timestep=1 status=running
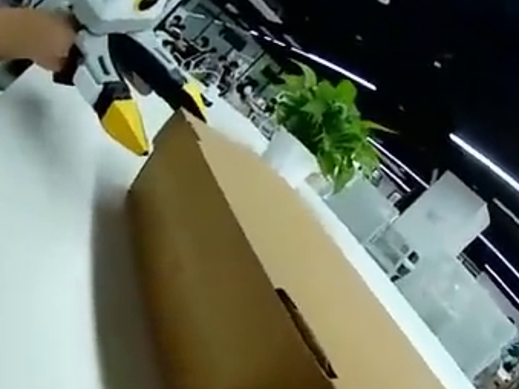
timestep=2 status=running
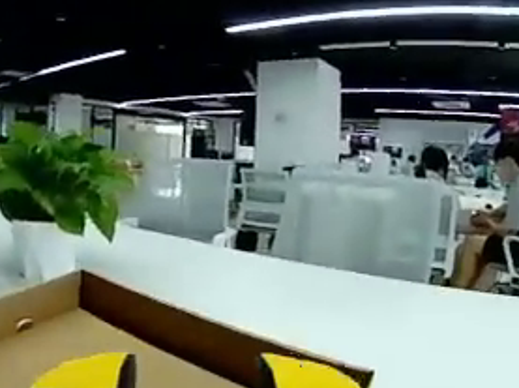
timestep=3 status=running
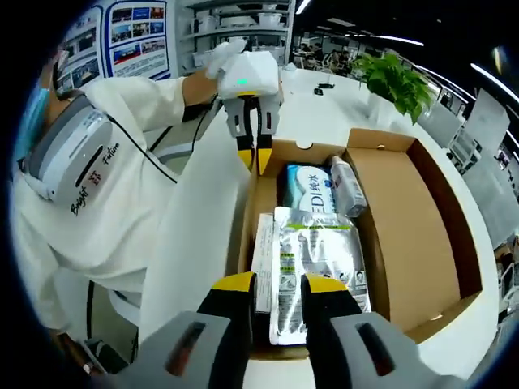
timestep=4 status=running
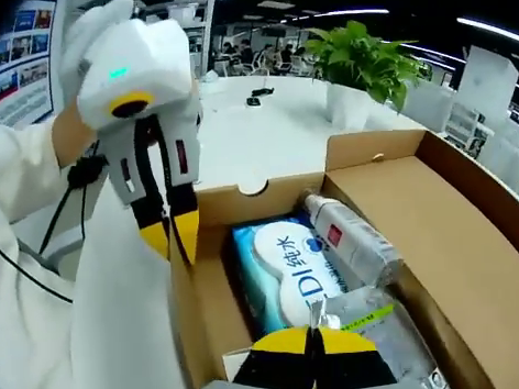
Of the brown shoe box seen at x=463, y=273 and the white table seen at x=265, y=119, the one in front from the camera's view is the brown shoe box.
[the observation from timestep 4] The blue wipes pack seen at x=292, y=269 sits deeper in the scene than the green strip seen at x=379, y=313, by 0.04 m.
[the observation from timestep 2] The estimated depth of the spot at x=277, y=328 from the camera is 0.63 m.
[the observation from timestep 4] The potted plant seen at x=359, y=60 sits 0.51 m from the camera.
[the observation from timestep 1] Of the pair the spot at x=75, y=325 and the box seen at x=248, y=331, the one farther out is the spot at x=75, y=325.
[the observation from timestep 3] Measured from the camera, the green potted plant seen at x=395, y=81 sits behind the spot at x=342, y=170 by 0.16 m.
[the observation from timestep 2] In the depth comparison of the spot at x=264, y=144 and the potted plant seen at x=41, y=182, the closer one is the potted plant seen at x=41, y=182.
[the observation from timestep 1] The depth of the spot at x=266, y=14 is 5.47 m.
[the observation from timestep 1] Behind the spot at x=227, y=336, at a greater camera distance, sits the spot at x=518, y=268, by 3.90 m.
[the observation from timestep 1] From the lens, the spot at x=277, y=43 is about 5.72 m away.
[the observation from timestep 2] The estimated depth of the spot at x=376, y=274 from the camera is 1.01 m.
